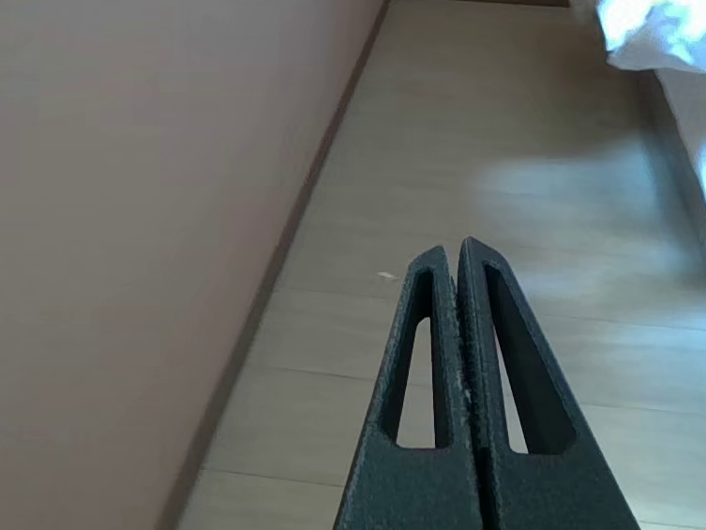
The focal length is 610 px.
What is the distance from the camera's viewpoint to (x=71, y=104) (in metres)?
0.577

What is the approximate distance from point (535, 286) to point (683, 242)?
36.8 centimetres

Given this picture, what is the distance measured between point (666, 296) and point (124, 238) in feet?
3.170

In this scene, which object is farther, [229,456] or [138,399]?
[229,456]

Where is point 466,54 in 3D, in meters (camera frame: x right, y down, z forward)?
(0.368, -0.678, 2.004)

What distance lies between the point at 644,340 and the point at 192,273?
77.5 cm

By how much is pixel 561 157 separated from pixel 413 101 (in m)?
0.460

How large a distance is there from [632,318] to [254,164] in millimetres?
732

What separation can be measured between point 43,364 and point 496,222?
38.72 inches

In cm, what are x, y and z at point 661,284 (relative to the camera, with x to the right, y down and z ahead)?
(60.4, 3.9, 116.4)

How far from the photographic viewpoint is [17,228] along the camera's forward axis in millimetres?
521

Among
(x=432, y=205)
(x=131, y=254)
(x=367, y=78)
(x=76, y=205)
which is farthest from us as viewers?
(x=367, y=78)

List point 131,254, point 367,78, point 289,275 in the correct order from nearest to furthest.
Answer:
point 131,254, point 289,275, point 367,78

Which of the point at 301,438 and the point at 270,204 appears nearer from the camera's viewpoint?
the point at 301,438

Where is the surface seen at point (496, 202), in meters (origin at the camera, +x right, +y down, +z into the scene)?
(0.326, -0.141, 1.389)

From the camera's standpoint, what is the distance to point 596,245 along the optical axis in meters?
1.262

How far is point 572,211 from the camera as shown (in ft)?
4.450

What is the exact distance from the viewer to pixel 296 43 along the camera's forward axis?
122.7 cm

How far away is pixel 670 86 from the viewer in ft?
3.720

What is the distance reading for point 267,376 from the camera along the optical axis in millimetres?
1031

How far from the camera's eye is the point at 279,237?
123.4cm

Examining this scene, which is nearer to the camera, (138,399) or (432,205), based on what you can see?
(138,399)

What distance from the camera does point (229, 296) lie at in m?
1.001
